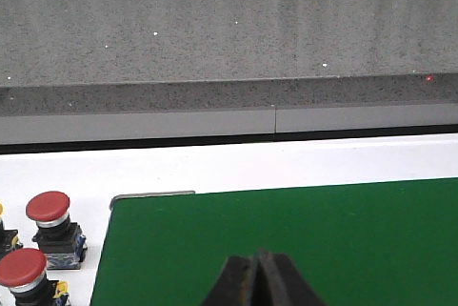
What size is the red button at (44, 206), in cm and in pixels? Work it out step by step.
Physical size ≈ 3.6 cm
Opposite edges: (27, 206), (69, 206)
Size in pixels = 69 - 27 = 42 px
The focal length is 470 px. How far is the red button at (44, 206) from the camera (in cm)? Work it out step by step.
Distance = focal length * physical size / size in pixels = 470 * 3.6 / 42 = 40.3 cm
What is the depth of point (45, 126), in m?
0.601
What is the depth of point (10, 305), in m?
0.428
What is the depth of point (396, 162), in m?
0.597
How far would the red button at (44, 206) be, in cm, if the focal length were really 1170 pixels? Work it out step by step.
Distance = focal length * physical size / size in pixels = 1170 * 3.6 / 42 = 100.3 cm
